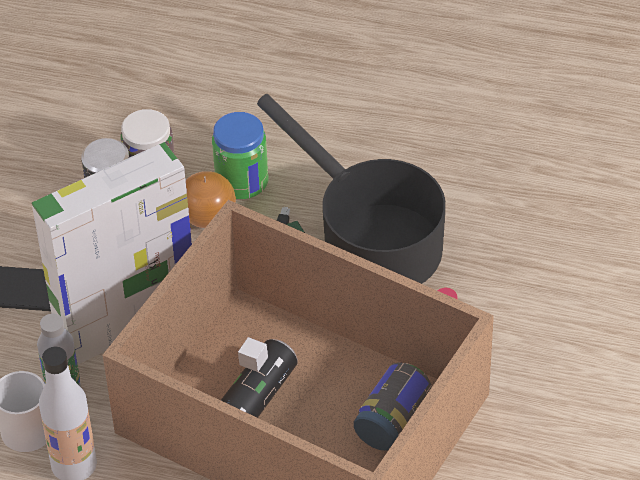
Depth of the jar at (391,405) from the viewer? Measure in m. 2.95 m
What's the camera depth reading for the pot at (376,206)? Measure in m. 3.26 m
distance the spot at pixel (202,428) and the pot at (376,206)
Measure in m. 0.53 m
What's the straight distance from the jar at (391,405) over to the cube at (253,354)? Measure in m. 0.19 m
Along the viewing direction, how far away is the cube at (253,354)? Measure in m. 2.99 m
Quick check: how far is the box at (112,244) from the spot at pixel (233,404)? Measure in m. 0.26 m
